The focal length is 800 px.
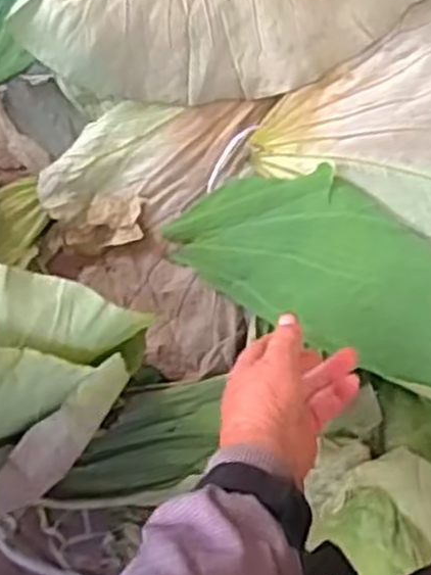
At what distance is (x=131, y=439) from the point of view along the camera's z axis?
0.672m

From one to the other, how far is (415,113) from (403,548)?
1.118ft

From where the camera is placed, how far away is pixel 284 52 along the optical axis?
0.689 metres

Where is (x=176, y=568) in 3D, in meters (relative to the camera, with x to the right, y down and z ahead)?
(-0.016, 0.117, 0.354)

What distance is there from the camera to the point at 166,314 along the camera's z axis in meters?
0.704

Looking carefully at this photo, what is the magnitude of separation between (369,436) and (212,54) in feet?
1.141

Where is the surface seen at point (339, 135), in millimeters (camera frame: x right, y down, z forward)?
(104, -127, 657)

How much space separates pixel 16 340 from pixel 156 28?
0.308 metres

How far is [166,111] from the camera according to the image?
71.3 cm

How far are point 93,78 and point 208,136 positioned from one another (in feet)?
0.368

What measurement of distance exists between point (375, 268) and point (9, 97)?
38.3 cm

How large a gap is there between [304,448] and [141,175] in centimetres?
31.8

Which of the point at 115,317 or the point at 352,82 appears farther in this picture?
the point at 352,82

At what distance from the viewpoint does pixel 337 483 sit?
627 millimetres

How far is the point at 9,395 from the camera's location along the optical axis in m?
0.542

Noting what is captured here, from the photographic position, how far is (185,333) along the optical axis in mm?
698

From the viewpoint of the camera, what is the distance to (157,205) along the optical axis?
711mm

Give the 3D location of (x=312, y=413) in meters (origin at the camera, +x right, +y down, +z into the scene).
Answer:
(0.066, 0.084, 0.550)

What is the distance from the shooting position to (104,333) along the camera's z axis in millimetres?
560
